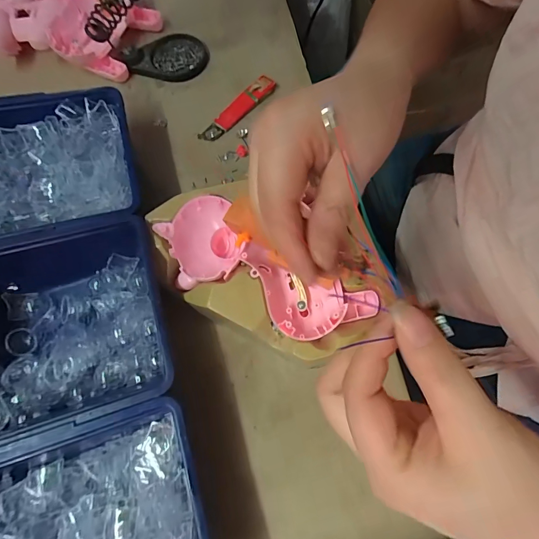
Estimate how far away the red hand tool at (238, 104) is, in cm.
39.0
